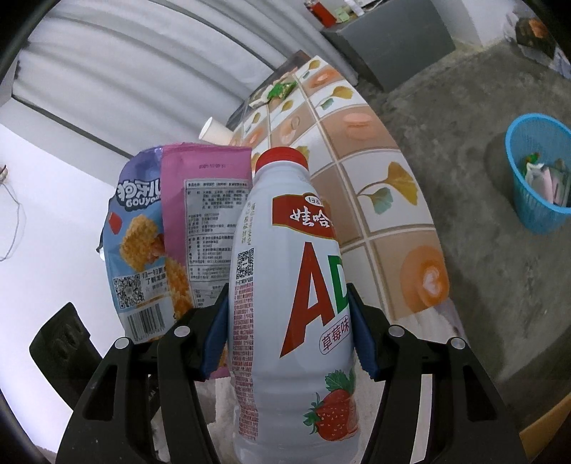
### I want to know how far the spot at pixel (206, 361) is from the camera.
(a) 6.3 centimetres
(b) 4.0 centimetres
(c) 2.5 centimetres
(a) 6.3 centimetres

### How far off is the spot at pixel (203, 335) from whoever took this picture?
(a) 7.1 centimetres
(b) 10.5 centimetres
(a) 7.1 centimetres

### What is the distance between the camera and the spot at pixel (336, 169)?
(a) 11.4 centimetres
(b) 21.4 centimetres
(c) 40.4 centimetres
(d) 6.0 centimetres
(b) 21.4 centimetres

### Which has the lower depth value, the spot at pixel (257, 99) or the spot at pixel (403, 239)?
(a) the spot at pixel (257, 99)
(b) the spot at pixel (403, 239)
(b) the spot at pixel (403, 239)

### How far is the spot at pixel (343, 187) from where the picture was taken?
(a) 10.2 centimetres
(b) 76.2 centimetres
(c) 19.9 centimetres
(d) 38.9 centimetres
(c) 19.9 centimetres

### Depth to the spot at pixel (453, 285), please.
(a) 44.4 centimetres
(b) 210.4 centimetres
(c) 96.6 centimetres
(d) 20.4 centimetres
(a) 44.4 centimetres

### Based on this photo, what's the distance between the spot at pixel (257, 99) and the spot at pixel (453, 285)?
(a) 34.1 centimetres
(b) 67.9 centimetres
(b) 67.9 centimetres

